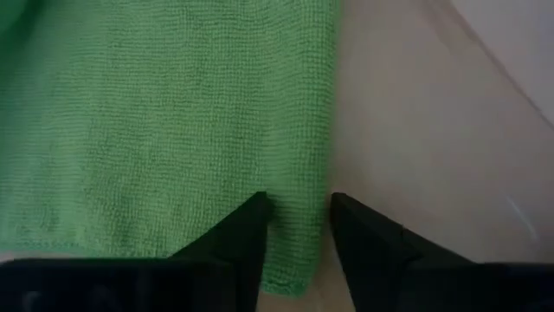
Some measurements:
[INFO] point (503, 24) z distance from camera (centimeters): 10.0
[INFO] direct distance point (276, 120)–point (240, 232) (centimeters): 5.5
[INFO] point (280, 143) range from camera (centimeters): 11.0
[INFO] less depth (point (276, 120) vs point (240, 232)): point (240, 232)
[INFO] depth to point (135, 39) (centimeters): 13.0
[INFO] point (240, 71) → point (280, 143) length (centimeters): 3.7
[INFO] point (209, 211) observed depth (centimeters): 11.3
